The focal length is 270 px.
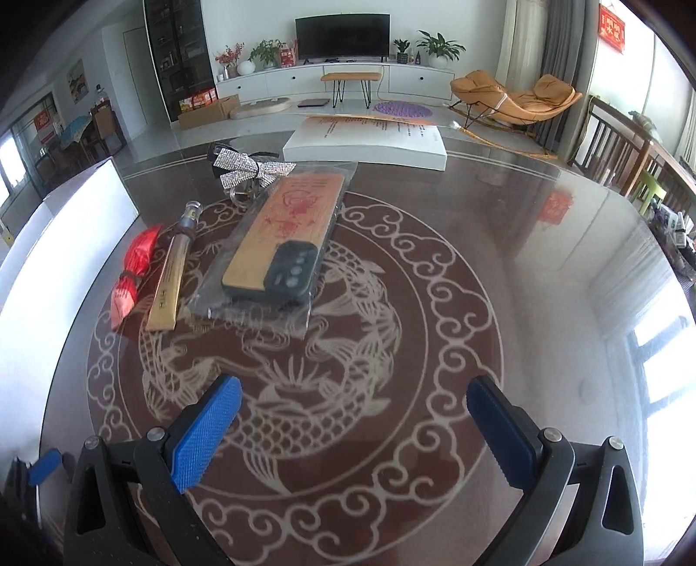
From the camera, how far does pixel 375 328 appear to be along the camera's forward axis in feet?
0.585

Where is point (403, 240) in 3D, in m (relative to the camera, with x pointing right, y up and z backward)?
(0.043, 0.050, -0.223)

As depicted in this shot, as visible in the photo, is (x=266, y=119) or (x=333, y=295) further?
(x=266, y=119)

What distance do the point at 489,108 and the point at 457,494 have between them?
1.930m

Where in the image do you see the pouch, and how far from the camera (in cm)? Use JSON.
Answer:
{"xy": [130, 274], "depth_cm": 18.8}

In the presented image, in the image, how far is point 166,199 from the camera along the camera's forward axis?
291 millimetres

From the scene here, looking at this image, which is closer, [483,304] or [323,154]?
[483,304]

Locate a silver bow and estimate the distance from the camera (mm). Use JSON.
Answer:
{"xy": [250, 170], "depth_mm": 223}

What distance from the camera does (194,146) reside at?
401 mm

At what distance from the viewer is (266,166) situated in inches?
9.19

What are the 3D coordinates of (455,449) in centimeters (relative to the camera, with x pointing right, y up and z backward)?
(6.0, -8.8, -13.1)

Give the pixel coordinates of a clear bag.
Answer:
(282, 244)

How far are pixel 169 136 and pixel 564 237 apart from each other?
11.589ft

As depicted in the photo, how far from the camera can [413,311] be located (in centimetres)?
18.4

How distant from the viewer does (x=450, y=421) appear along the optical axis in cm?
14.1

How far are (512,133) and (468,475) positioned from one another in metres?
2.577

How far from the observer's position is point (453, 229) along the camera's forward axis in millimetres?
232

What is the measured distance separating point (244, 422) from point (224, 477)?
4.0cm

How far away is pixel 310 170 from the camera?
0.272 m

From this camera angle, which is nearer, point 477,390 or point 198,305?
point 477,390
